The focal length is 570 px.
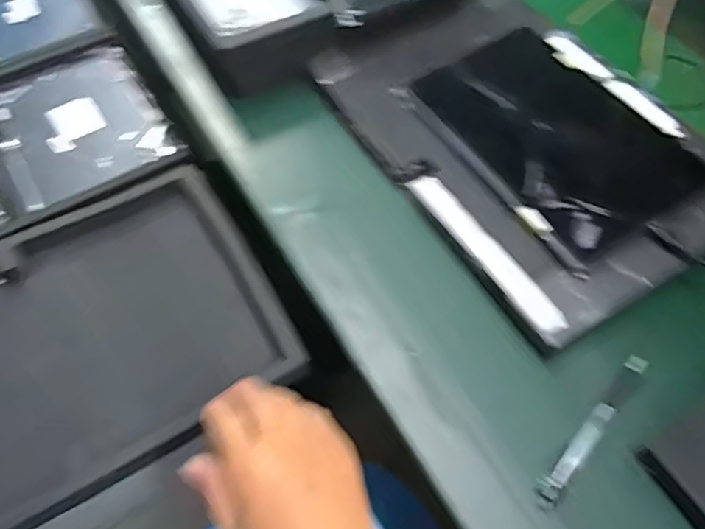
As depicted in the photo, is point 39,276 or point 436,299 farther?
point 39,276

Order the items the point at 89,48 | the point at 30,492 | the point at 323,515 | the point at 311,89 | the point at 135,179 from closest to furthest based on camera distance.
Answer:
the point at 323,515
the point at 30,492
the point at 311,89
the point at 135,179
the point at 89,48

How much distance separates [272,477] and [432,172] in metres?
0.287

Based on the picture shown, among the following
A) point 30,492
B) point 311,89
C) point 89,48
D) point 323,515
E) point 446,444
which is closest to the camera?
point 323,515

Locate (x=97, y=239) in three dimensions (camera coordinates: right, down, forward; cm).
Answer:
(-28.1, -2.9, 63.6)

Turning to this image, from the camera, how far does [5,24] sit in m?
0.824

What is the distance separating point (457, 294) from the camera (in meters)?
0.475

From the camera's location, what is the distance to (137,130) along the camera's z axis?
28.32 inches

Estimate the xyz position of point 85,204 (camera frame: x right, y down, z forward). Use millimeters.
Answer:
(-296, -68, 638)

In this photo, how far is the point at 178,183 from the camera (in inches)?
25.71

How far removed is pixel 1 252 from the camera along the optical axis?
61.1 centimetres

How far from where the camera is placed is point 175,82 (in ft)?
2.017

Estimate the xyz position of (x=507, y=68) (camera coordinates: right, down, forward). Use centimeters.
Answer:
(15.3, -19.3, 54.8)

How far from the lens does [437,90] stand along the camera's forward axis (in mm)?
542

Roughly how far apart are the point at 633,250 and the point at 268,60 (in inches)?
16.37

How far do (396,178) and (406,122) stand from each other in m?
0.061

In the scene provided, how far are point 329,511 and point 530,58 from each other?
44.9cm

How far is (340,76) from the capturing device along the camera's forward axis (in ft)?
1.908

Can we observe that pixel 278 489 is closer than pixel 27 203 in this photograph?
Yes

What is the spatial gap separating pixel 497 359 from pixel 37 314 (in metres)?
0.470

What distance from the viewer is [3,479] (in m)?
0.506

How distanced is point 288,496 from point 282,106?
0.394 m

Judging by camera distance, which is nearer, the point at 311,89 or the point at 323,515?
the point at 323,515
